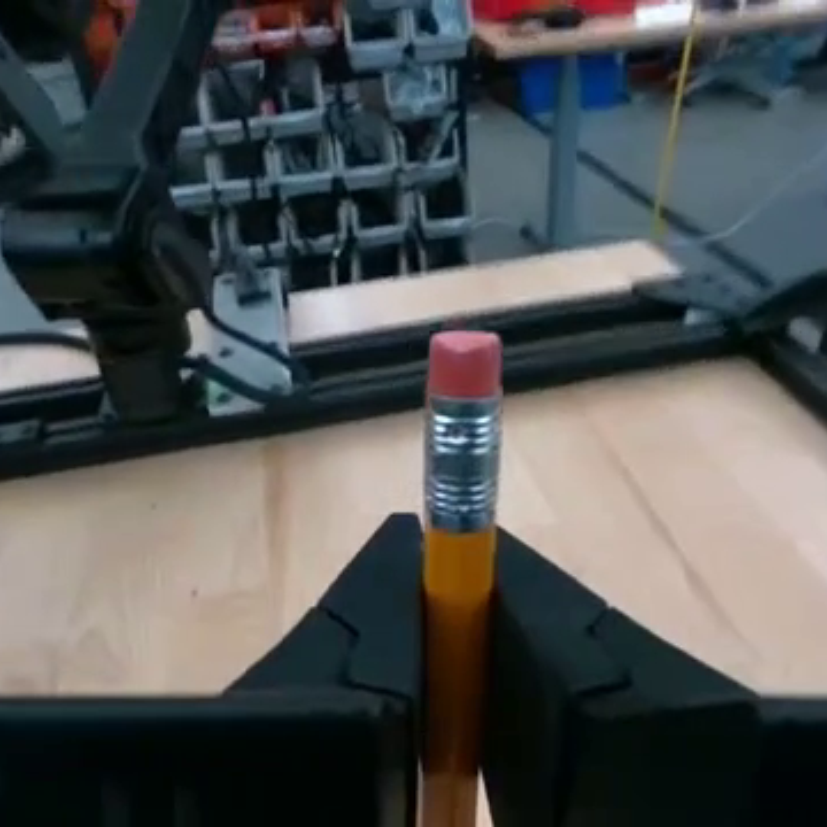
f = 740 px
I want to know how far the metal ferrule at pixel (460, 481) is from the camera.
roughly 7.6 cm

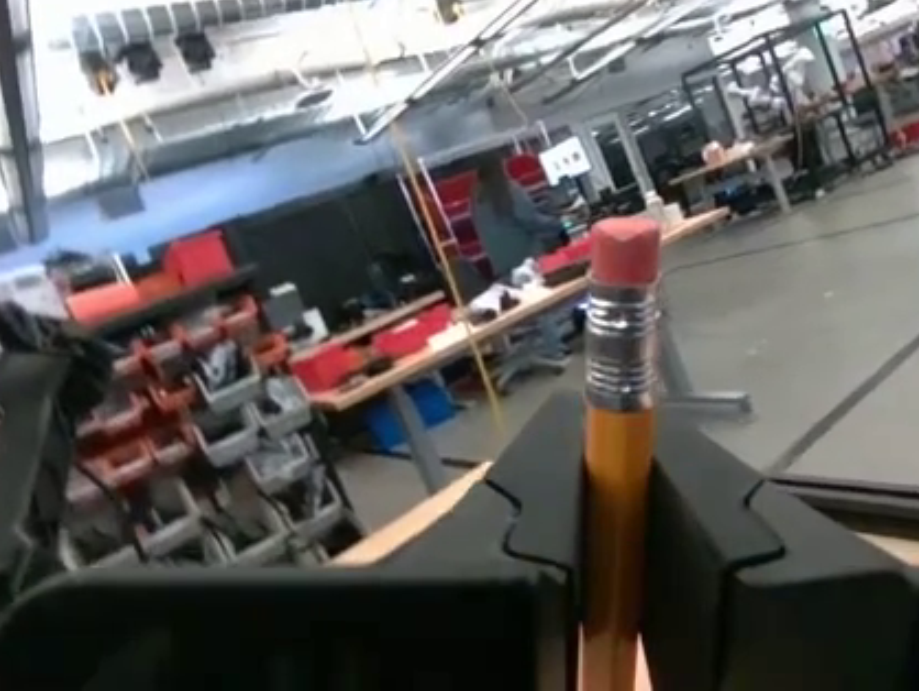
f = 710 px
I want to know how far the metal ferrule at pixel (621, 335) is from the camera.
roughly 7.4 cm

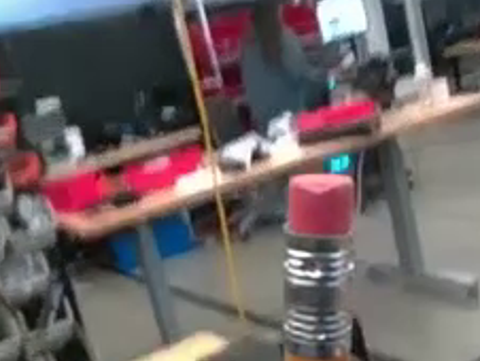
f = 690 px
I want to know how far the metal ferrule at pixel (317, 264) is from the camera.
roughly 7.6 cm

